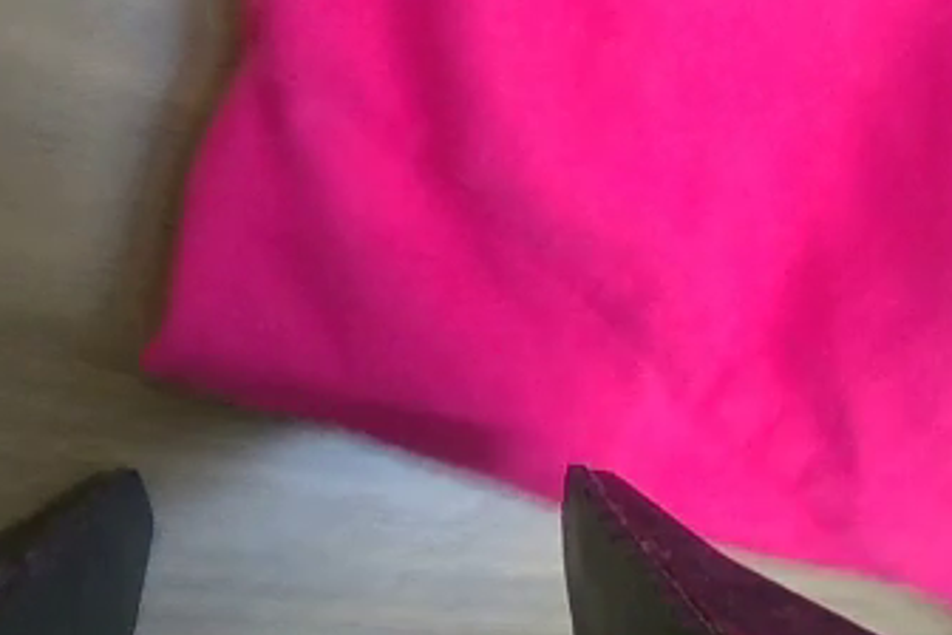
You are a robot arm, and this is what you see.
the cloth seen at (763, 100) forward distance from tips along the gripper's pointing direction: 0.06m.
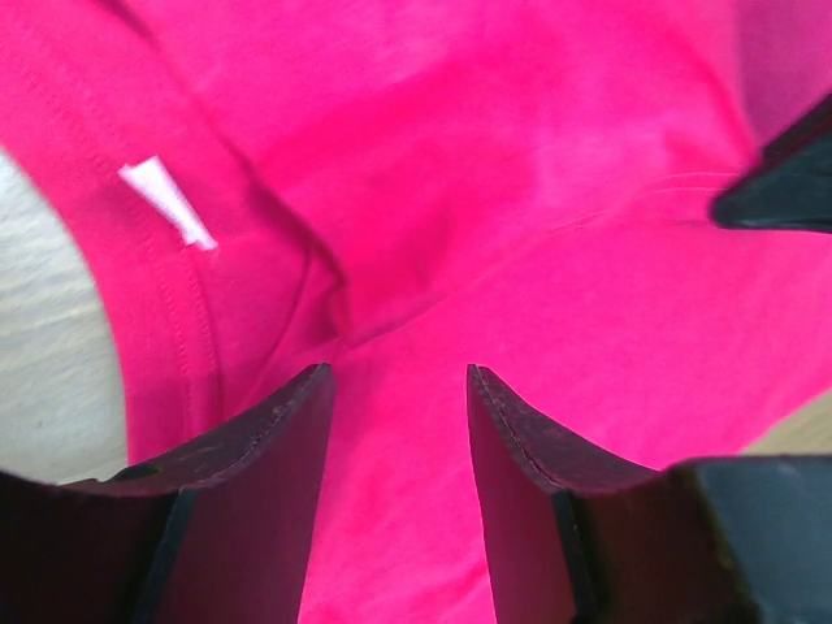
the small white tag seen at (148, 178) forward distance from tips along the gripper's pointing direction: 0.04m.
